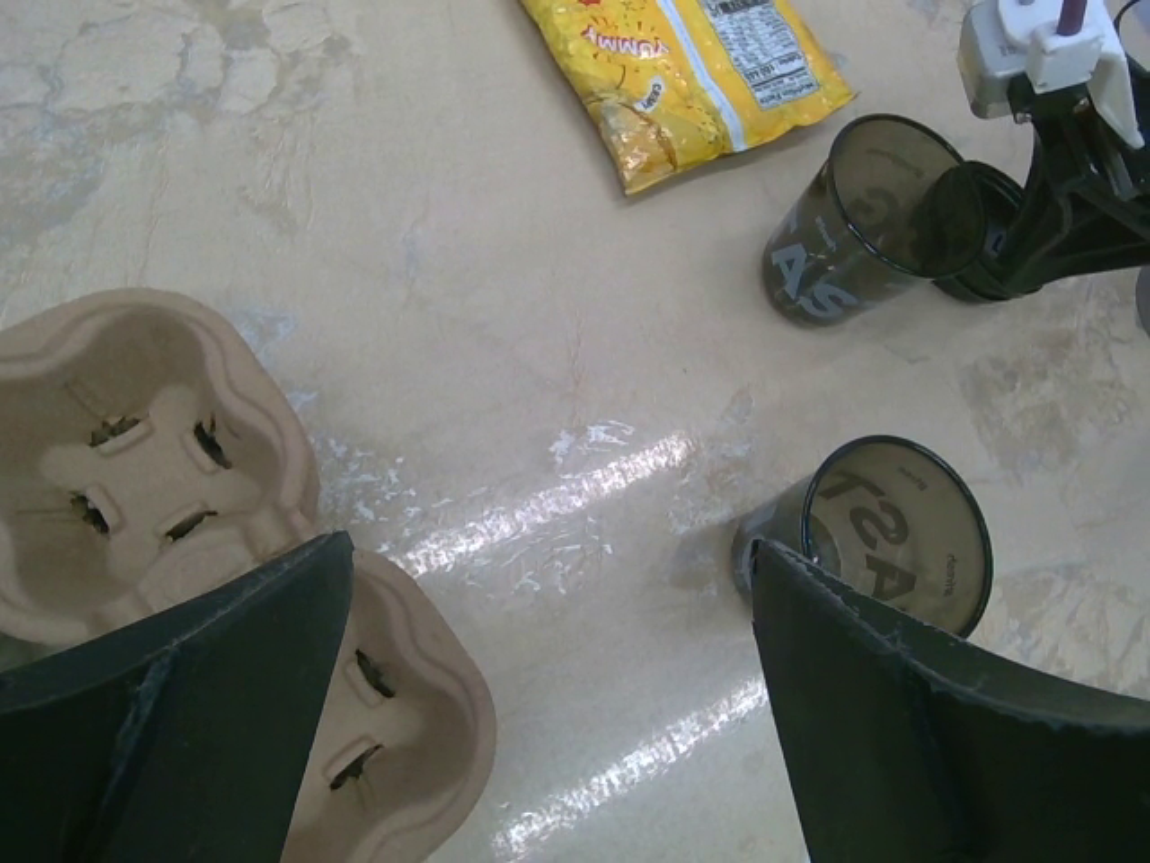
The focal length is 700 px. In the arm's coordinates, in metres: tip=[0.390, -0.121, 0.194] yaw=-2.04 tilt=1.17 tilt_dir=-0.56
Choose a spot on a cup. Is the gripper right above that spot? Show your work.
Cup: pixel (888, 220)
Spot straight below the gripper: (468, 614)
Error right in the picture ≈ 0.215 m
Error up in the picture ≈ 0.215 m
Picture right, in the arm's axes = (cos(yaw), sin(yaw)) = (cos(-2.04), sin(-2.04)) = (-0.452, -0.892)
Picture up, in the arm's axes = (-sin(yaw), cos(yaw)) = (0.892, -0.452)
Move = error right * picture right + error up * picture up = 0.215 * (-0.452, -0.892) + 0.215 * (0.892, -0.452) = (0.095, -0.289) m
Goal = tip + move = (0.390, -0.121) + (0.095, -0.289) = (0.485, -0.410) m
Distance to move = sqrt(0.095^2 + (-0.289)^2) = 0.304 m
Lined up (within 0.02 m)? 0.304 >= 0.02, so no
